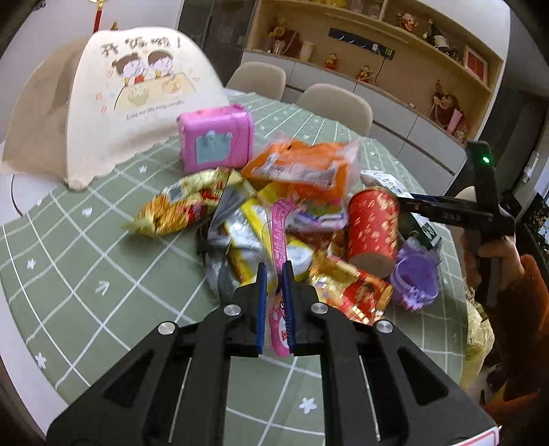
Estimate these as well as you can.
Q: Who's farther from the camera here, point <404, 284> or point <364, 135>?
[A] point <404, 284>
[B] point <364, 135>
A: [B] point <364, 135>
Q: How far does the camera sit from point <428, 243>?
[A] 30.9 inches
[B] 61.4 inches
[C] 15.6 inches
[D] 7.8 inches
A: [D] 7.8 inches
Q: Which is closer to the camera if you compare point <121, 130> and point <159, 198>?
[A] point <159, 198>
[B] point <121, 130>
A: [A] point <159, 198>
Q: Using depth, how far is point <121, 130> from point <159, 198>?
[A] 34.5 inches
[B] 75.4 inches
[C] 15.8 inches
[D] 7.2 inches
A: [D] 7.2 inches
